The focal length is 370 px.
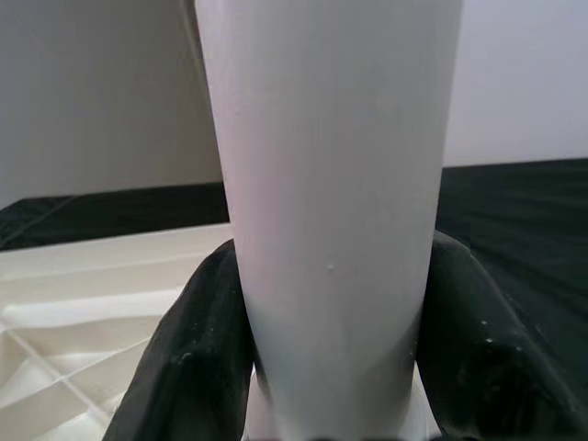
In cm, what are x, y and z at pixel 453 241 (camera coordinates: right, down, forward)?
(3.2, 0.5, 7.4)

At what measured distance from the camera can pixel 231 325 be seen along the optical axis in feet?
0.20

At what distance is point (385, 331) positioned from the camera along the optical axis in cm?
6.3

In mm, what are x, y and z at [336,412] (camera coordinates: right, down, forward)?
(8, 37, 70)

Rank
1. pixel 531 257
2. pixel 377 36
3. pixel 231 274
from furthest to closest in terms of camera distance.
pixel 531 257, pixel 231 274, pixel 377 36

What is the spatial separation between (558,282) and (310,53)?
304 mm

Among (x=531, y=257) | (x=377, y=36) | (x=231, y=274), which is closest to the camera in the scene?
(x=377, y=36)

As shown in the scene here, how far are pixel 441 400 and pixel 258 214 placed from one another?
0.148ft

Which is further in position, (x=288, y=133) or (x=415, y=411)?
(x=415, y=411)

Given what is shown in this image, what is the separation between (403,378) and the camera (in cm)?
7.2

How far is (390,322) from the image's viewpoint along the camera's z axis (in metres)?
0.06

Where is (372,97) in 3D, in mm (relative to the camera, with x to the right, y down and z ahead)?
(11, -17, 52)

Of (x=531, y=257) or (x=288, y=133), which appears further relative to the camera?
(x=531, y=257)

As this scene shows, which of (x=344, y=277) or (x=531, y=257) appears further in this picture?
(x=531, y=257)

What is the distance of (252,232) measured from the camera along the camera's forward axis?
0.200ft

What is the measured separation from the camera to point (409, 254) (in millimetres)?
60

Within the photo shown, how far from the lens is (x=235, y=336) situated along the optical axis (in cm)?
6.2

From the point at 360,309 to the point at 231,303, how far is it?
22 mm

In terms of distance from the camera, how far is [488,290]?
62 millimetres

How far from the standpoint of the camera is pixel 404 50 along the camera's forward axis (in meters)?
0.05

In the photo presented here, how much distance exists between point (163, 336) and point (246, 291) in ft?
0.05
